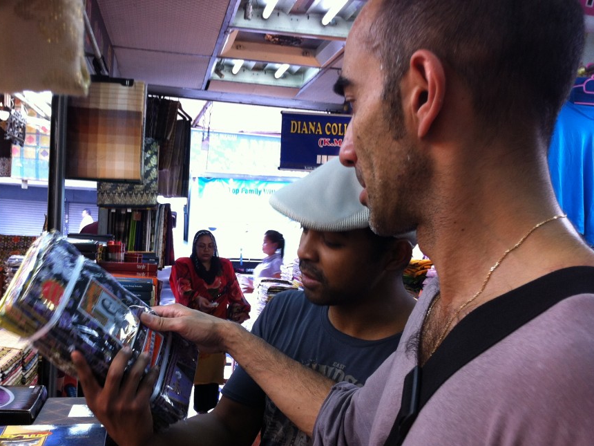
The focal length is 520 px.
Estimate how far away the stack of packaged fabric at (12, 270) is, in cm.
250.3
